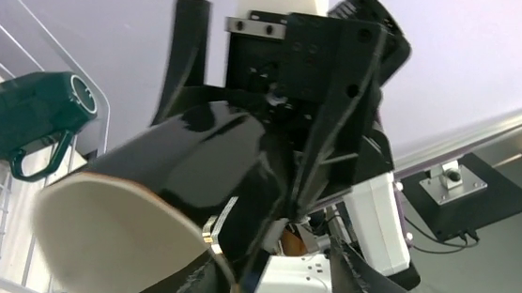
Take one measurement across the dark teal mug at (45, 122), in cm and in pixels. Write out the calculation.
True span ≈ 11.7 cm
Edge pixels: (45, 71), (45, 177)
Span in pixels = 177 - 71 = 106 px
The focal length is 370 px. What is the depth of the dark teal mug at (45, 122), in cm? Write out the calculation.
Depth = focal length × true span / span in pixels = 370 × 11.7 / 106 = 40.8 cm
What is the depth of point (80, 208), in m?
0.119
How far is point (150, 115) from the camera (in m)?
0.627
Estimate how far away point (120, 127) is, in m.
0.627
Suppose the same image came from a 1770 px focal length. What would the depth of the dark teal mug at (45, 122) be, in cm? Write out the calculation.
Depth = focal length × true span / span in pixels = 1770 × 11.7 / 106 = 195.4 cm
